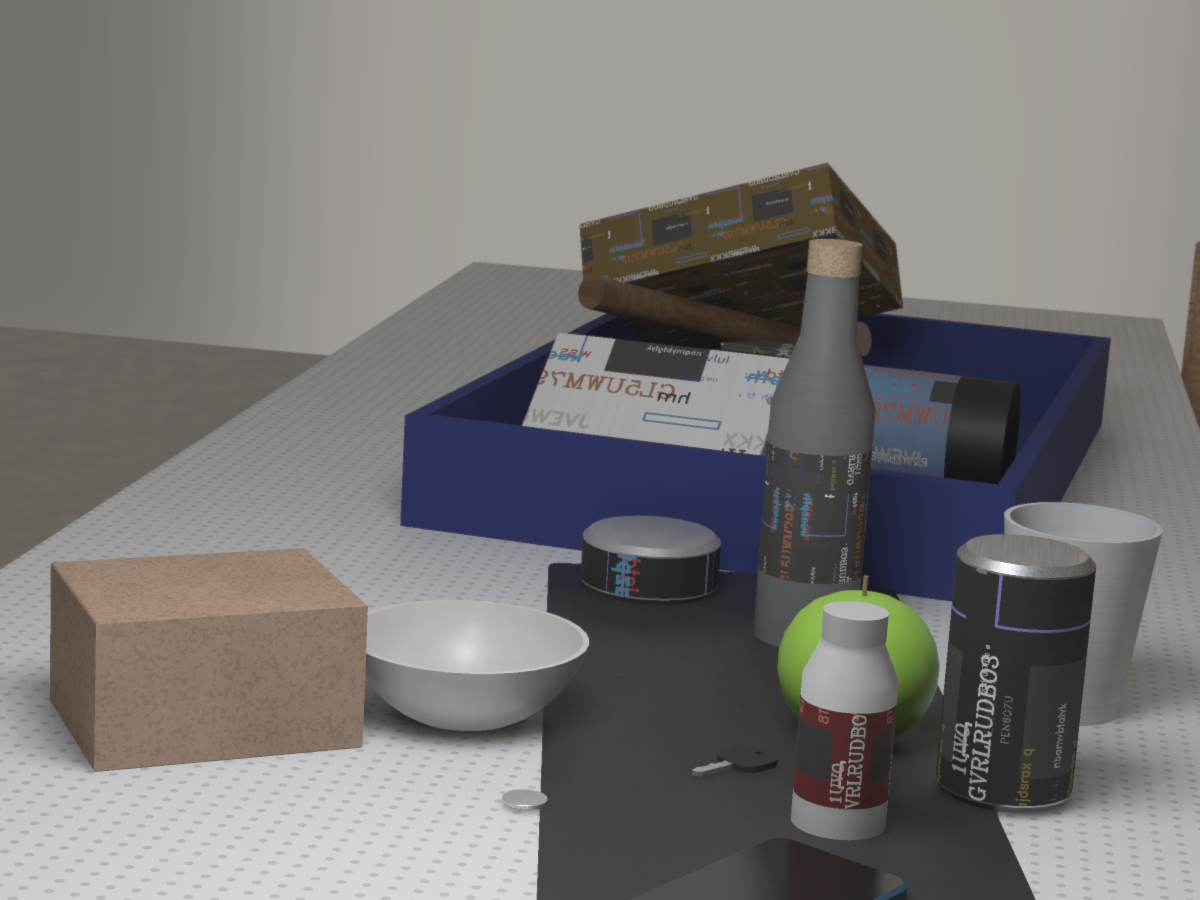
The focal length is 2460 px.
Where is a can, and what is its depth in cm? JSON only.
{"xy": [650, 560], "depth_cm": 146.7}
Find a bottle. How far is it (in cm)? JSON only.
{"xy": [846, 726], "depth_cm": 111.4}
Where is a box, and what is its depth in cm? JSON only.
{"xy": [206, 657], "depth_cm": 116.9}
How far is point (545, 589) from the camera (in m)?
1.502
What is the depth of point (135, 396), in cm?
541.0
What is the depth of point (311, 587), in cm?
121.9
